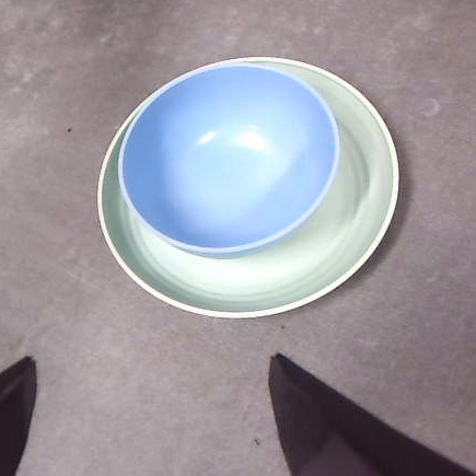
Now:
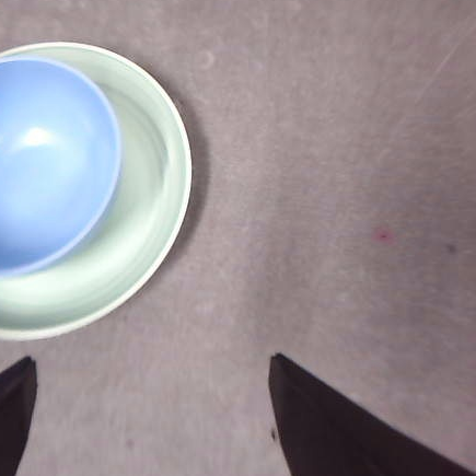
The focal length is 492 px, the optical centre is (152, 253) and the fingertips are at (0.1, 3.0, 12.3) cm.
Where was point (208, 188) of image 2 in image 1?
[401, 229]
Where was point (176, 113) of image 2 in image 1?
[392, 147]
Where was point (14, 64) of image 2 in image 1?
[247, 69]
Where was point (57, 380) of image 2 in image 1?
[203, 360]
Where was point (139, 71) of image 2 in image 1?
[363, 101]
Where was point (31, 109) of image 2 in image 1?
[252, 113]
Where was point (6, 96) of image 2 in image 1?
[231, 97]
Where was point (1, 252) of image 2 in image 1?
[188, 231]
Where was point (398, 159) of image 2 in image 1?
out of view
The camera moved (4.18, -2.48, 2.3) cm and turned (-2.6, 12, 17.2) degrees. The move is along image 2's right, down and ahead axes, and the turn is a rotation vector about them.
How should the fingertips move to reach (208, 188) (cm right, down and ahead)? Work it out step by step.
In image 1: (401, 229)
Lens distortion: small
With the camera's turn undone = (401, 229) rotated by (2.6, -12, -17.2) degrees = (265, 156)
Disparity in x = 265 − 208 = 57 px
Pixels from centre = 265 − 152 = 113 px
Depth = (focal length × move right − pixels from centre × move ahead) ÷ disparity = (492 × 4.18 − 113 × 2.3) ÷ 57 = (2056.56 − 259.9) ÷ 57 = 1796.66 ÷ 57 = 31.5 cm
Right of the camera = (x − centre x) × depth ÷ focal length = (208 − 152) × 31.5 ÷ 492 = 3.6 cm
Down from the camera = (y − centre y) × depth ÷ focal length = (188 − 253) × 31.5 ÷ 492 = -4.2 cm
Offset = (right, down, depth) − fingertips = (3.6, -4.2, 31.5) − (0.1, 3.0, 12.3) = (3.5, -7.2, 19.2) cm
Between the fingers? no
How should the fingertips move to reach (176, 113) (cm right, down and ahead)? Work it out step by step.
In image 1: (392, 147)
Lens distortion: small
With the camera's turn undone = (392, 147) rotated by (2.6, -12, -17.2) degrees = (237, 84)
Disparity in x = 237 − 176 = 61 px
Pixels from centre = 237 − 152 = 85 px
Depth = (focal length × move right − pixels from centre × move ahead) ÷ disparity = (492 × 4.18 − 85 × 2.3) ÷ 61 = (2056.56 − 195.5) ÷ 61 = 1861.06 ÷ 61 = 30.5 cm
Right of the camera = (x − centre x) × depth ÷ focal length = (176 − 152) × 30.5 ÷ 492 = 1.5 cm
Down from the camera = (y − centre y) × depth ÷ focal length = (113 − 253) × 30.5 ÷ 492 = -8.7 cm
Offset = (right, down, depth) − fingertips = (1.5, -8.7, 30.5) − (0.1, 3.0, 12.3) = (1.4, -11.7, 18.2) cm
Between the fingers? no
